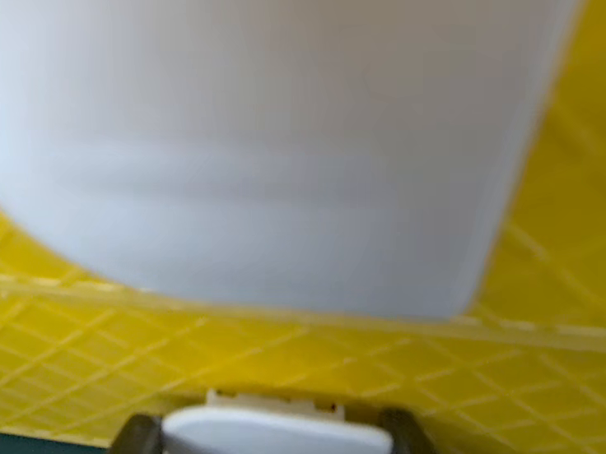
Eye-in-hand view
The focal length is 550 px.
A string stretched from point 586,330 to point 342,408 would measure 1.6 inches.
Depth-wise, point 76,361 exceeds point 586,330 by 1.0 inches.
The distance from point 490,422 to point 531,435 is 0.3 inches.
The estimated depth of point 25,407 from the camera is 4.8 inches.
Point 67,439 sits 5.4 inches from the camera.
